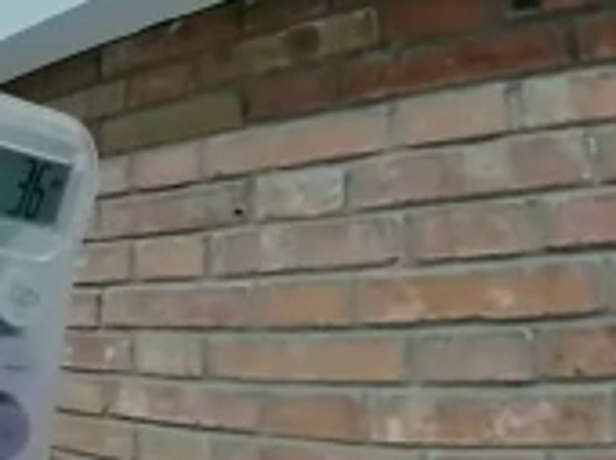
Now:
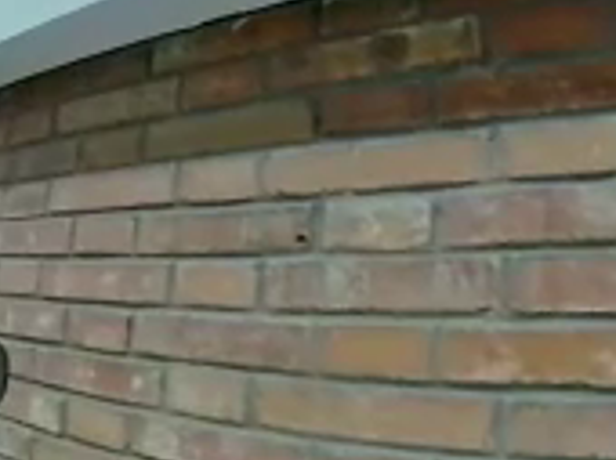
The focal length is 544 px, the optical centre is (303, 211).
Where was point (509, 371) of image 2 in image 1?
[416, 311]
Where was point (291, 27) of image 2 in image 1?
[219, 27]
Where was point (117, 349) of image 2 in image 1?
[90, 324]
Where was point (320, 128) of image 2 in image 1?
[248, 115]
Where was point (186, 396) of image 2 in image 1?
[152, 359]
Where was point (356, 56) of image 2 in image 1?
[275, 49]
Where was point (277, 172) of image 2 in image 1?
[214, 156]
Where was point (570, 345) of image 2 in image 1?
[466, 285]
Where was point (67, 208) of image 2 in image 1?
hidden
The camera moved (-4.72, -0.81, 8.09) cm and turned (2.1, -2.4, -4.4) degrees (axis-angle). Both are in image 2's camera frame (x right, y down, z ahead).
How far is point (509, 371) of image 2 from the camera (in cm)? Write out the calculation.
Same point in image 1: (416, 311)
Lens distortion: too large to triangulate
Depth by eye ≈ 42.0 cm
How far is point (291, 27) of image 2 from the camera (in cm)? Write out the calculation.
Same point in image 1: (219, 27)
Lens distortion: too large to triangulate
Depth by eye ≈ 57.7 cm
